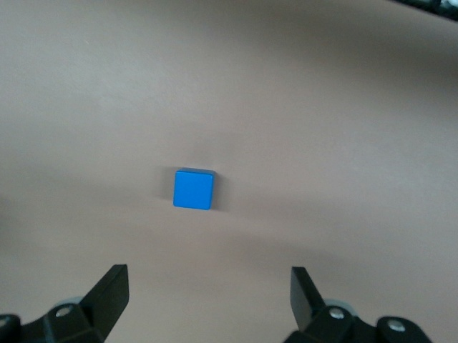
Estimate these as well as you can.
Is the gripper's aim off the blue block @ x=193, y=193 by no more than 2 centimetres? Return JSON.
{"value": false}
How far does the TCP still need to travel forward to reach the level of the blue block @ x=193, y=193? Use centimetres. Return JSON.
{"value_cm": 20.7}
